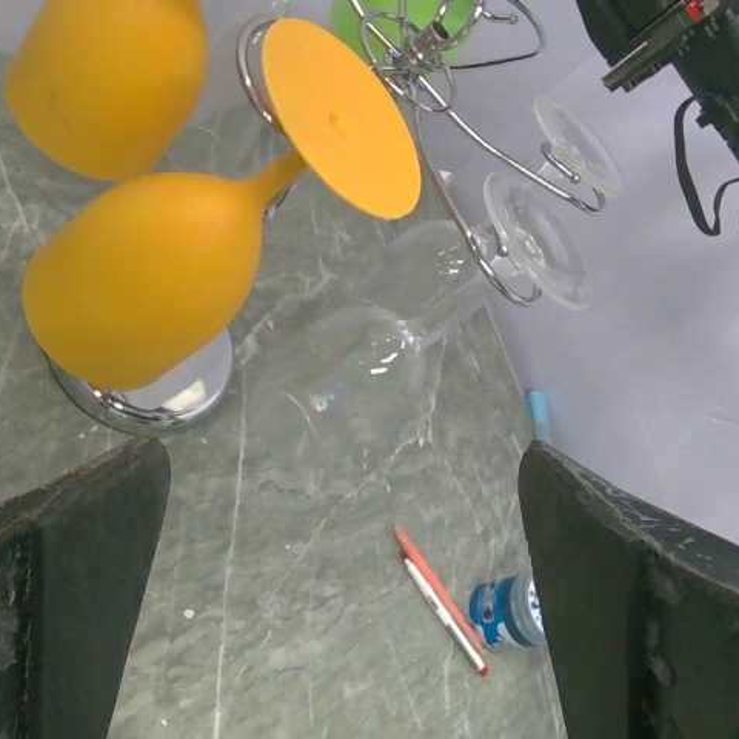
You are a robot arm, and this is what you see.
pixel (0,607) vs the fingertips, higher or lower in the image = lower
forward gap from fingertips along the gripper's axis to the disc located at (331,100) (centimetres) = 13
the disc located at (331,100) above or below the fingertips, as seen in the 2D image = above
